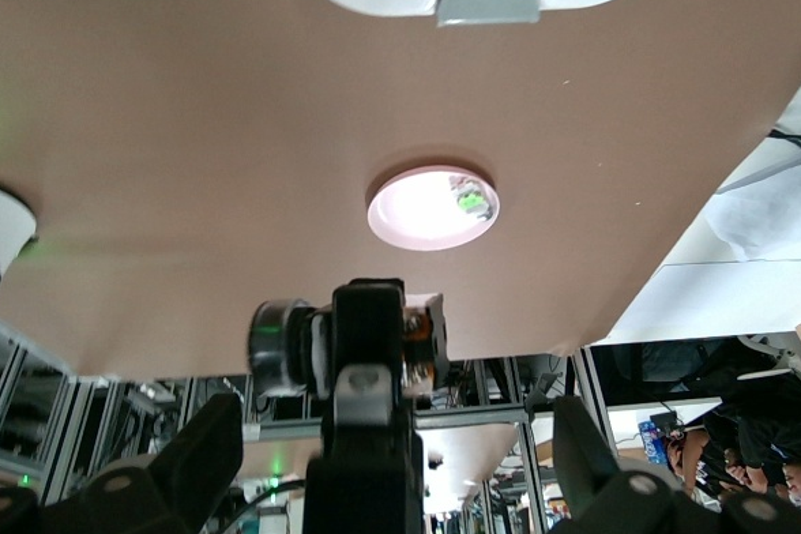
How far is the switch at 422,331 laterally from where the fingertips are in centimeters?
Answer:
0.6 centimetres to the right
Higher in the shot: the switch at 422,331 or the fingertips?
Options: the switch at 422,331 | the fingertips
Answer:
the switch at 422,331
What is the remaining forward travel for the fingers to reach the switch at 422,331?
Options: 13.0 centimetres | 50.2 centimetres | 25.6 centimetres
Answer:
13.0 centimetres
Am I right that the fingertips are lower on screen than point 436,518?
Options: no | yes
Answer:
no
